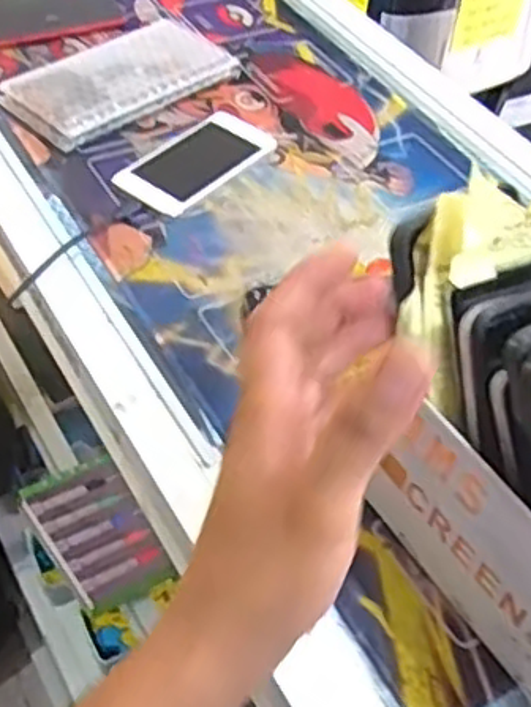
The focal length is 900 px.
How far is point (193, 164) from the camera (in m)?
0.635
